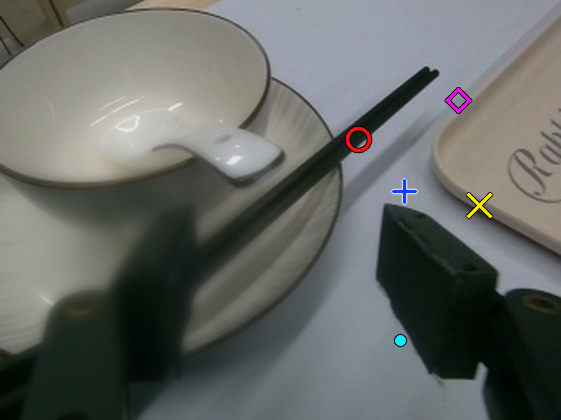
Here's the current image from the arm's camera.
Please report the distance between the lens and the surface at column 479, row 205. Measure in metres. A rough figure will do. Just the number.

0.19

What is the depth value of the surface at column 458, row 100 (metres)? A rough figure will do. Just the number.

0.25

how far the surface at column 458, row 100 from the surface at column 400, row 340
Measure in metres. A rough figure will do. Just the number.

0.16

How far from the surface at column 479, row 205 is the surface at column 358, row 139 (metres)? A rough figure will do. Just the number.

0.07

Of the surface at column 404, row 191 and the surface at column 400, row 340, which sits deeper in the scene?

surface at column 404, row 191

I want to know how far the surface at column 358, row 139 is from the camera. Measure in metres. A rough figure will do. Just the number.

0.18

